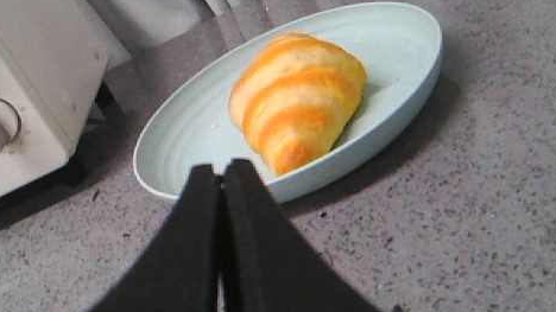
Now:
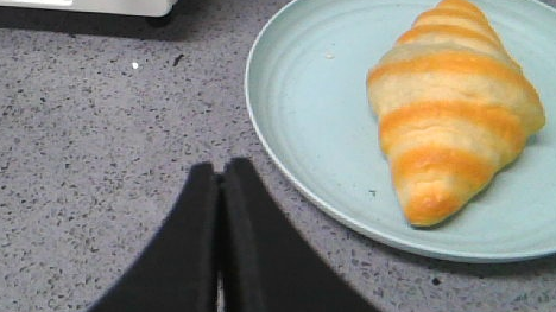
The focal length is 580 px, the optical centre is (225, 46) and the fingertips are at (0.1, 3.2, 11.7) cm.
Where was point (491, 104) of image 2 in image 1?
[304, 67]
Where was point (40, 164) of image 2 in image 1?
out of view
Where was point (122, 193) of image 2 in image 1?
[57, 305]
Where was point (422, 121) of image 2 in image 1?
[261, 106]
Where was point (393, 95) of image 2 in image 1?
[240, 104]
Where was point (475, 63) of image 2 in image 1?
[280, 48]
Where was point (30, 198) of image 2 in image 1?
out of view
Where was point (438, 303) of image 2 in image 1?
[328, 227]
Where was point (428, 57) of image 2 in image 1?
[251, 66]
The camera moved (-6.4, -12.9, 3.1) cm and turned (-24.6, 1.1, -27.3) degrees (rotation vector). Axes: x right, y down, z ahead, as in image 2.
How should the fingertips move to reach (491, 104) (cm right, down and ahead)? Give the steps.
Match in image 1: (304, 67)
Lens distortion: small
With the camera's turn undone = (304, 67) rotated by (24.6, -1.1, 27.3) degrees = (340, -149)
Shift in y = -149 - 104 = -253 px
Pixels from centre = -149 - 46 = -195 px
Depth = (focal length * move down - pixels from centre * move ahead) / shift = (580 * (-12.9) - (-195) * 3.1) / (-253) = (-7482 - (-604.5)) / (-253) = -6877.5 / (-253) = 27.2 cm
Right of the camera = (x - centre x) * depth / focal length = (491 - 225) * 27.2 / 580 = 12.5 cm
Down from the camera = (y - centre y) * depth / focal length = (104 - 46) * 27.2 / 580 = 2.7 cm
Offset = (right, down, depth) - fingertips = (12.5, 2.7, 27.2) - (0.1, 3.2, 11.7) = (12.4, -0.5, 15.5) cm
Is that point where the fingertips would close? no
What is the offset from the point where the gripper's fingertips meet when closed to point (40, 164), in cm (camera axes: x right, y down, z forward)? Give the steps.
Match in image 1: out of view, so can't triangulate
Depth ≈ 30.9 cm
Right of the camera = (x - centre x) * depth / focal length = (40 - 225) * 30.9 / 580 = -9.9 cm
Down from the camera = (y - centre y) * depth / focal length = (164 - 46) * 30.9 / 580 = 6.3 cm
Offset = (right, down, depth) - fingertips = (-9.9, 6.3, 30.9) - (0.1, 3.2, 11.7) = (-10.0, 3.1, 19.2) cm
Is that point where the fingertips would close? no
